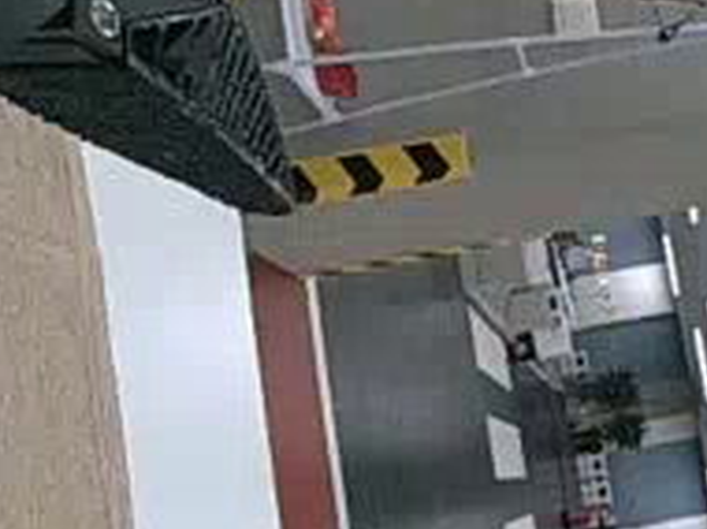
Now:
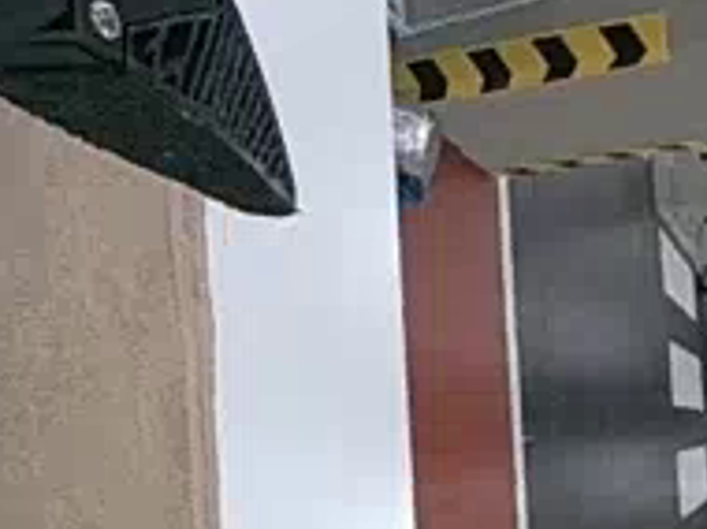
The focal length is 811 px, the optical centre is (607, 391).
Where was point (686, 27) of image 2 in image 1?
[485, 146]
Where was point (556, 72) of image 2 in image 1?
[362, 187]
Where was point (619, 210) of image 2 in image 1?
[428, 294]
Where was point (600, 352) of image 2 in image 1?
[421, 436]
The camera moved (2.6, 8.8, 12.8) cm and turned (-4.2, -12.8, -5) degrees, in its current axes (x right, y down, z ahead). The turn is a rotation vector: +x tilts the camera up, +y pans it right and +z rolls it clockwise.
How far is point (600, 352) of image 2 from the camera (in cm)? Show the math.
Same point in image 1: (421, 436)
Lens distortion: small
With the camera's turn undone = (421, 436) rotated by (4.2, 12.8, 5) degrees = (605, 368)
Disparity in y = 368 − 352 = 16 px
Pixels from centre = 368 − 391 = -23 px
Depth = (focal length × move down − pixels from centre × move ahead) ÷ disparity = (811 × 8.8 − (-23) × 12.8) ÷ 16 = (7136.8 − (-294.4)) ÷ 16 = 7431.2 ÷ 16 = 464.4 cm
